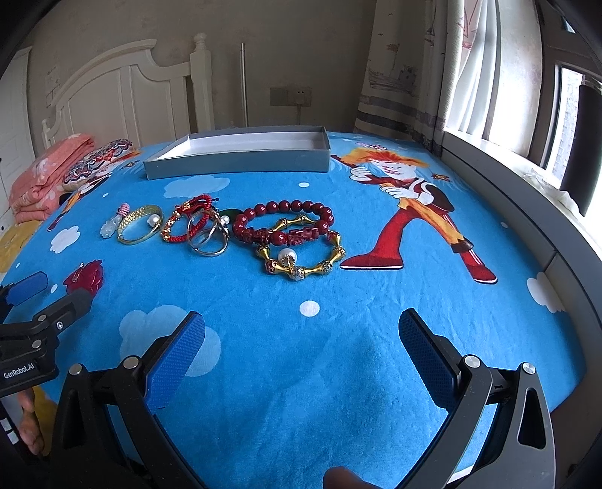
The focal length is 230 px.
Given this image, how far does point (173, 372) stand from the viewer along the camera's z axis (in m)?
0.072

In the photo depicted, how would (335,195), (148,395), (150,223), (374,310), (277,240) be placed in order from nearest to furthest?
(148,395)
(374,310)
(277,240)
(150,223)
(335,195)

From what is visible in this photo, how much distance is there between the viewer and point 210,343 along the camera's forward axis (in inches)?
4.84

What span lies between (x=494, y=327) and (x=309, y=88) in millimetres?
1024

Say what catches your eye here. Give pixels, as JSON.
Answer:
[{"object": "dark red bead bracelet", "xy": [286, 222]}, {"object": "gold bamboo-link bracelet", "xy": [301, 260]}]

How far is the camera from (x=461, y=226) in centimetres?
21.9

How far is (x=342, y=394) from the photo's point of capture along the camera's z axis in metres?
0.102

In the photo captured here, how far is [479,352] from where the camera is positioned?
111mm

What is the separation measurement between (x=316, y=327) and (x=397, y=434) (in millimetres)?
80

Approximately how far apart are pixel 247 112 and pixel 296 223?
0.854m

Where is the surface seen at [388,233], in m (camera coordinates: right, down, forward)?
(0.079, -0.014, 0.204)

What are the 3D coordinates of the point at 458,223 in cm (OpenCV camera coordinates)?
(18.1, -2.9, 22.4)

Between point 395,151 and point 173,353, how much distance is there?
0.479m

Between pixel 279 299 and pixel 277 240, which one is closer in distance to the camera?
pixel 279 299

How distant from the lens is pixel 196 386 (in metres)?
0.101

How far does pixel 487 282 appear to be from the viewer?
156mm

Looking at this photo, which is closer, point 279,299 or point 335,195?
point 279,299

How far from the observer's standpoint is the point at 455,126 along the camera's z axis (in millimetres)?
415
